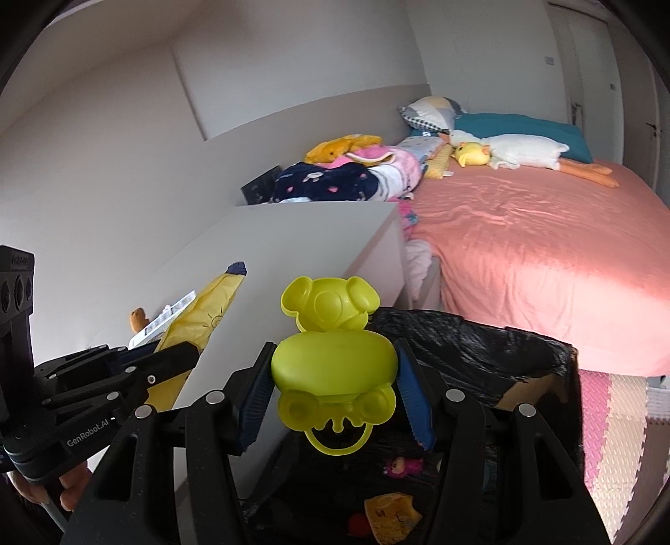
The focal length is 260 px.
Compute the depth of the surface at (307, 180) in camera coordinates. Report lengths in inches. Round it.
25 inches
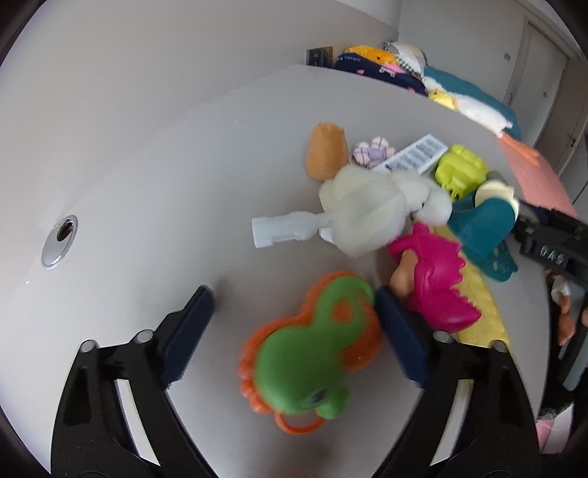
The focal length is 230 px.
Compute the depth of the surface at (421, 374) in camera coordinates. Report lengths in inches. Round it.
2 inches
